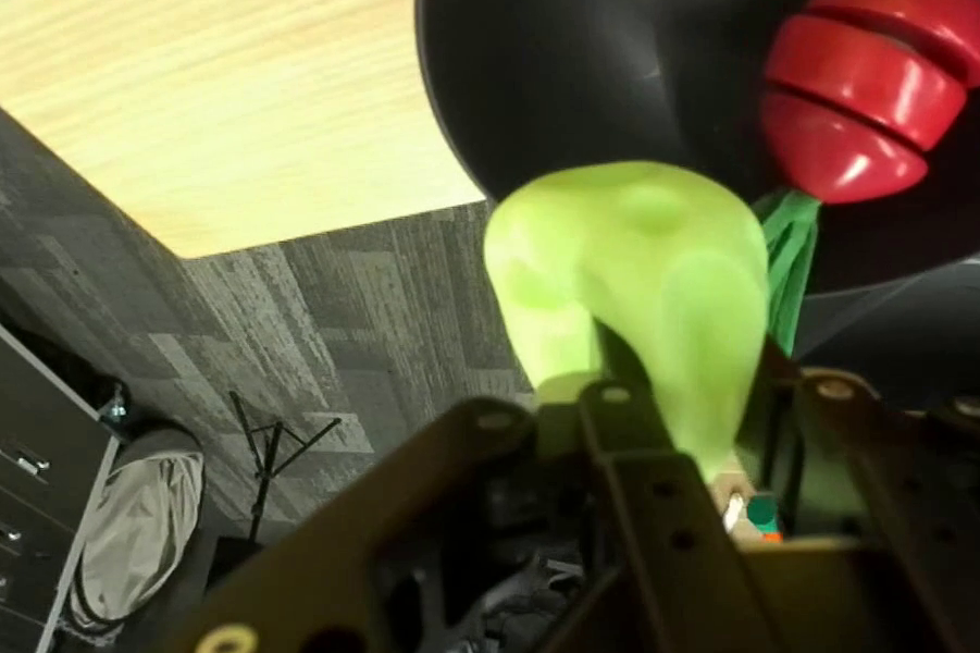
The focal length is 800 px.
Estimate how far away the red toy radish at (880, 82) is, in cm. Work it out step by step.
True size ~ 4.7 cm
Edge pixels: (787, 19), (947, 128)
Size in pixels = sqrt((947 - 787)**2 + (128 - 19)**2) = 194 px
Distance from the camera = focal length * true size / size in pixels = 800 * 4.7 / 194 = 19.4 cm
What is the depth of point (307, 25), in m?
0.239
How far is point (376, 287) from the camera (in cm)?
183.0
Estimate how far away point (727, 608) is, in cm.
7.6
